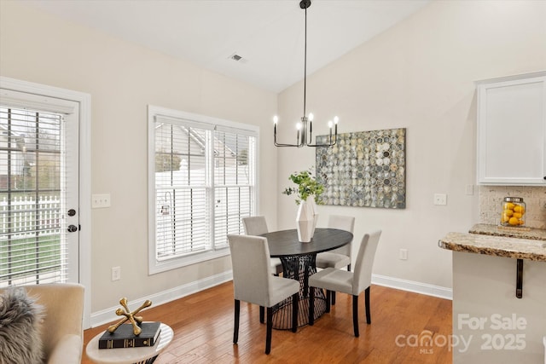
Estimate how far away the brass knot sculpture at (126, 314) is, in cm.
175.3
